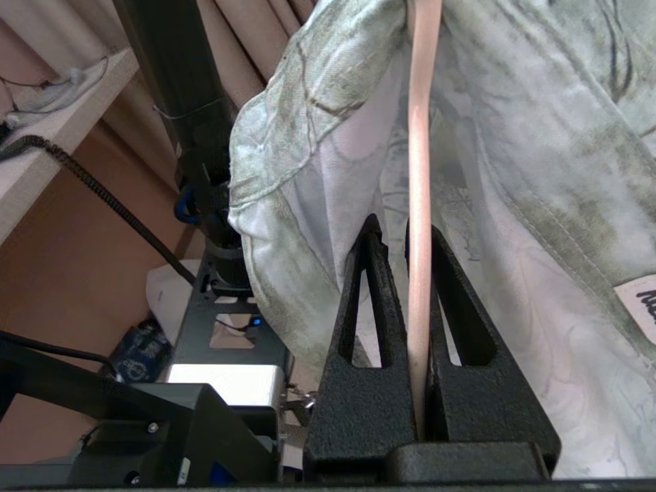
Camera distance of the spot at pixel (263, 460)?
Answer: Approximately 17.8 in.
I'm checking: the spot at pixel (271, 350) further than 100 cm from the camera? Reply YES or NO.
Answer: NO
